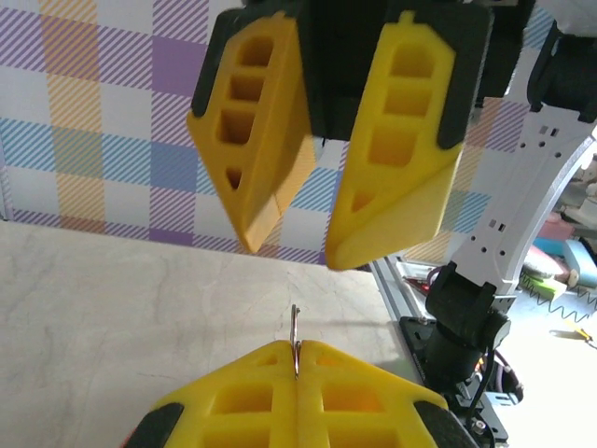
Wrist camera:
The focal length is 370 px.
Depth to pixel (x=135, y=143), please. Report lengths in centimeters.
67 centimeters
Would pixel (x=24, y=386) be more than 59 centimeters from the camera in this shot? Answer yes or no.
no
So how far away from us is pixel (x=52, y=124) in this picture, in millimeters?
651 millimeters
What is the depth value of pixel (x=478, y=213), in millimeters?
741 millimeters
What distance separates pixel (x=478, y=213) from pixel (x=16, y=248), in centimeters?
83 centimeters
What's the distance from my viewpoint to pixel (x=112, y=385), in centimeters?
38 centimeters
